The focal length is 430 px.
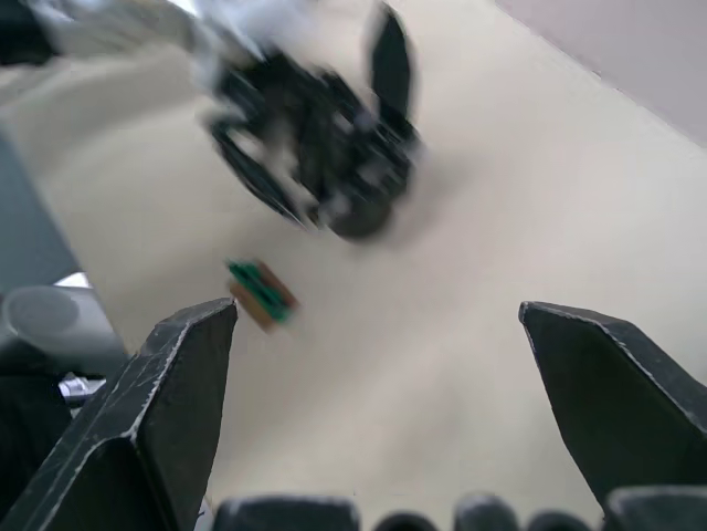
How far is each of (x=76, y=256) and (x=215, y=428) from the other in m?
0.27

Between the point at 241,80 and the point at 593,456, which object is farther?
the point at 241,80

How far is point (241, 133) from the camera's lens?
211mm

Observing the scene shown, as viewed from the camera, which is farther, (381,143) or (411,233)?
(411,233)

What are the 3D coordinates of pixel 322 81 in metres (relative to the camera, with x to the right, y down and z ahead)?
(-0.019, -0.085, 0.205)

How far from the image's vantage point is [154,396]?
60mm

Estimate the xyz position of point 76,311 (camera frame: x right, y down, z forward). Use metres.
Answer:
(-0.254, 0.047, 0.371)

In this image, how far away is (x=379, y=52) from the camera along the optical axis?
199mm

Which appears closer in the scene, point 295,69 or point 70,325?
point 295,69

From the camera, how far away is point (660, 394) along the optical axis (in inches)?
2.43

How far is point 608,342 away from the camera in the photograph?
0.234 feet

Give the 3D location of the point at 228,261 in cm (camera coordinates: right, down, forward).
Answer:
(-8.5, 0.2, 27.1)

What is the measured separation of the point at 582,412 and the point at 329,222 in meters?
0.17

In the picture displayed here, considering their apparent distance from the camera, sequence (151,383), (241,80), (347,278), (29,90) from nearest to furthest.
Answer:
(151,383) < (241,80) < (347,278) < (29,90)

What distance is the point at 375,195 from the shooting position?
0.748 ft

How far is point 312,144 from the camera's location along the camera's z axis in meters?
0.22

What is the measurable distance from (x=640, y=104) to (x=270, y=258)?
0.958 ft

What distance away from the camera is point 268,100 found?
21.0cm

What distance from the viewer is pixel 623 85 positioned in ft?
1.07

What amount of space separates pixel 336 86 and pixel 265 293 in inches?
4.98

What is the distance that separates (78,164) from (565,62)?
383mm

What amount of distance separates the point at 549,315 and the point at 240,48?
0.19 metres

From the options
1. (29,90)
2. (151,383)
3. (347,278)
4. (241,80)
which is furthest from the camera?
(29,90)
